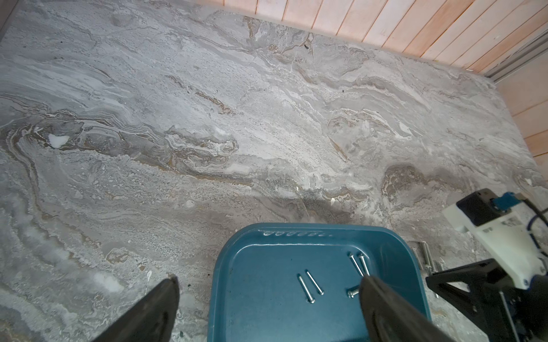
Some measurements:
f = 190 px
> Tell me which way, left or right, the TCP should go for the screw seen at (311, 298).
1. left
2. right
2
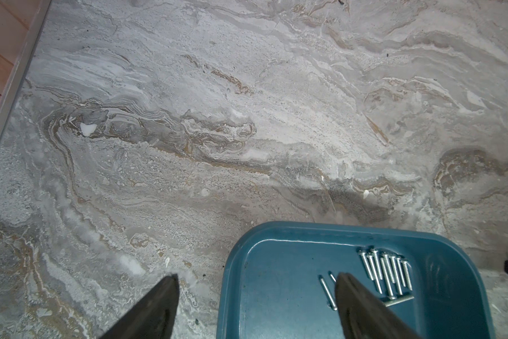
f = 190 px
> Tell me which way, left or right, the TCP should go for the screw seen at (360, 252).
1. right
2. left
1
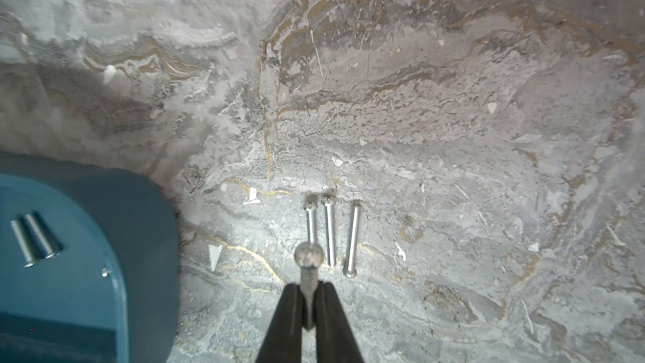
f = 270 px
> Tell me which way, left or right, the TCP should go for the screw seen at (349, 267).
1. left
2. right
2
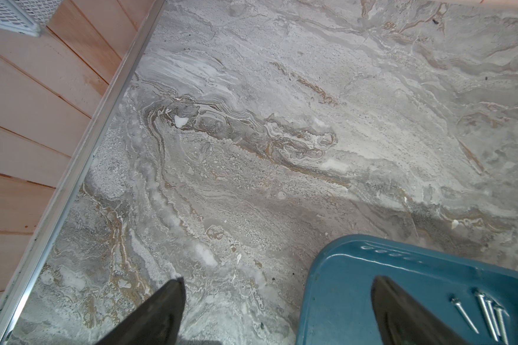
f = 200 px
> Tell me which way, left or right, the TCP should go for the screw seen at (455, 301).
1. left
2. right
2
